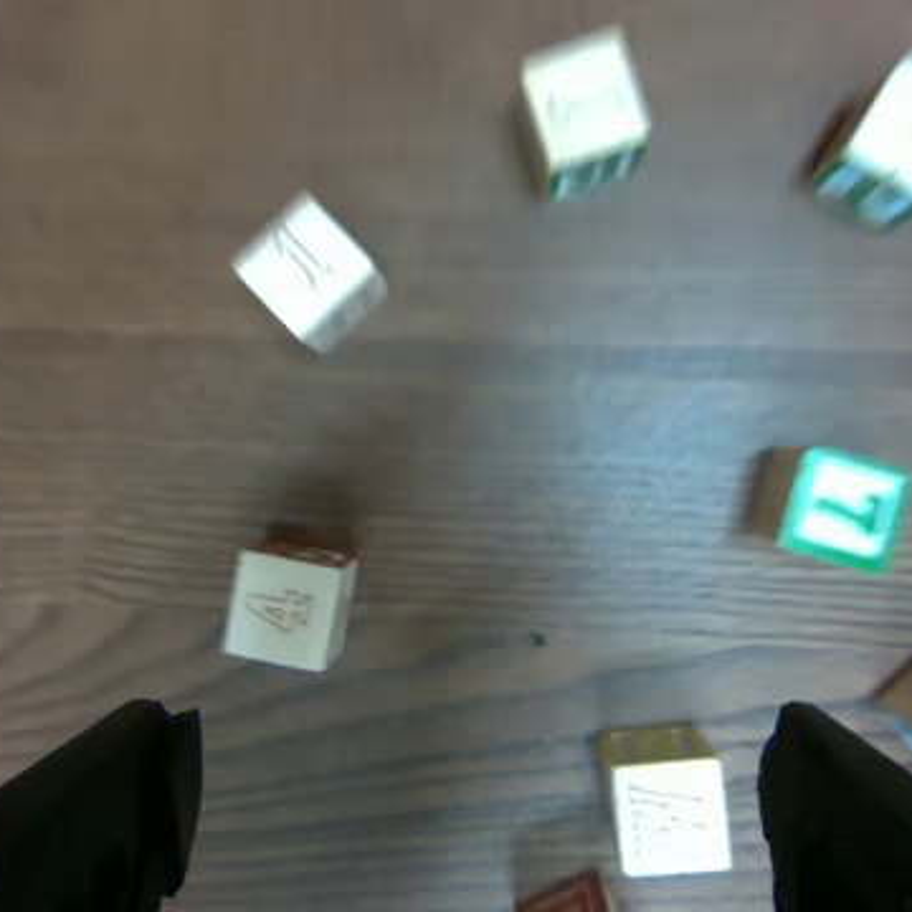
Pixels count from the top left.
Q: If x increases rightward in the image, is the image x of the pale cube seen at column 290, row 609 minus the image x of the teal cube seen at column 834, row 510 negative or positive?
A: negative
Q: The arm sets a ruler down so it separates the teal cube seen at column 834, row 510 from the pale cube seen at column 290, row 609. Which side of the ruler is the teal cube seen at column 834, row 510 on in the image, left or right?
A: right
